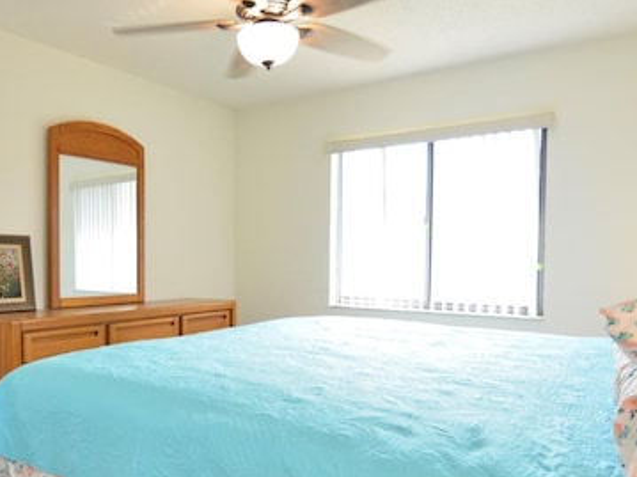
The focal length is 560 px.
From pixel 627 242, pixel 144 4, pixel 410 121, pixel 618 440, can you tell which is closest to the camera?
pixel 618 440

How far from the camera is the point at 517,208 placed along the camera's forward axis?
391 centimetres

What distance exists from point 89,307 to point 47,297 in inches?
11.4

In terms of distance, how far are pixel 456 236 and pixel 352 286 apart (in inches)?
35.2

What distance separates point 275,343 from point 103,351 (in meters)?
0.68

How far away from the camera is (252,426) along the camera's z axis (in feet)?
3.99

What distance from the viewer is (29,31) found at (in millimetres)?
3169

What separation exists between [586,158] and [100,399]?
325cm

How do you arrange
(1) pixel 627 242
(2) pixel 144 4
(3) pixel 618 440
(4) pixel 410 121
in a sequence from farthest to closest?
1. (4) pixel 410 121
2. (1) pixel 627 242
3. (2) pixel 144 4
4. (3) pixel 618 440

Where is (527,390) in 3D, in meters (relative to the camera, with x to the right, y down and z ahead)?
(0.56, 0.42, 1.58)

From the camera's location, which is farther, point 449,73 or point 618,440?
point 449,73

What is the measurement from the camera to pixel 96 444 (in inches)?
53.5

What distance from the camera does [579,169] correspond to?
369cm

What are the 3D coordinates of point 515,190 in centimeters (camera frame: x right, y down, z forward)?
(126, -30, 392)

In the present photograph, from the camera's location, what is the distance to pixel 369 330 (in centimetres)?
264

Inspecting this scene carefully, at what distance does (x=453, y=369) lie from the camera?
1.83 meters

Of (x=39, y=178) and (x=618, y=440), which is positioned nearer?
(x=618, y=440)

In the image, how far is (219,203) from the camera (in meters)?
4.83

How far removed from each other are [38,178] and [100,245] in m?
0.61

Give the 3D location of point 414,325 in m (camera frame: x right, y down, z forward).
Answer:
(0.45, 0.43, 2.79)

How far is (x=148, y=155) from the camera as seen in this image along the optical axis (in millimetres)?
4161

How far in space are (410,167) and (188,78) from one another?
1.75m

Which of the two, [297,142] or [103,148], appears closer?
[103,148]
